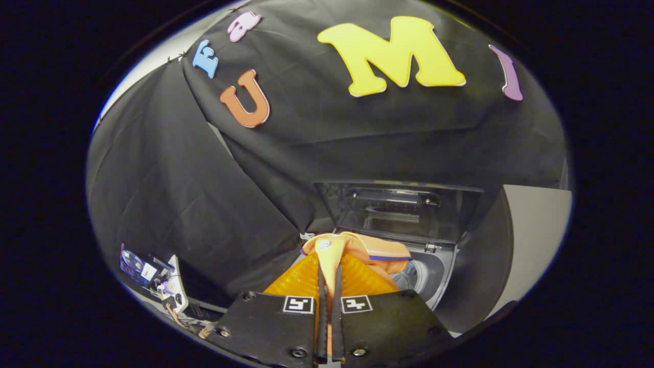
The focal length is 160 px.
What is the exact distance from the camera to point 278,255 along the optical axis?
3.925ft

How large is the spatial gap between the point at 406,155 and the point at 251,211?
3.209 ft

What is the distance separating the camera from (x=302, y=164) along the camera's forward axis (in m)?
0.790

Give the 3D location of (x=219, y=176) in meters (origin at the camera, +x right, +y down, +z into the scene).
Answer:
(-0.681, -0.067, 0.828)

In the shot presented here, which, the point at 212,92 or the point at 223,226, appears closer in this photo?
the point at 212,92

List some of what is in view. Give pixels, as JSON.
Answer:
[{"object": "raised lid", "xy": [404, 212]}, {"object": "washing machine", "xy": [437, 276]}, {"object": "orange garment", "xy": [357, 250]}]

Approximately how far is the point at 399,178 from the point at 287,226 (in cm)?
89.5

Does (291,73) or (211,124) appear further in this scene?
(211,124)

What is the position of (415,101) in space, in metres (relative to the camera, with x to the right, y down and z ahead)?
(0.249, -0.285, 0.379)

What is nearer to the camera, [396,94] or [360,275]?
[360,275]

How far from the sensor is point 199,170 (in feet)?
2.385

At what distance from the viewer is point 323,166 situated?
0.755m

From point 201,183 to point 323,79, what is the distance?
0.901 metres

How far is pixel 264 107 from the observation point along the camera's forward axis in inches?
22.71

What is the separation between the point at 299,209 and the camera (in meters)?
1.101

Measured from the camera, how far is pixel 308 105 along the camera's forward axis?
514 mm

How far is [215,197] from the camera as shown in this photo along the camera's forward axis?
831 mm

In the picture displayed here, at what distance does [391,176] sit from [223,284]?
154.0 cm
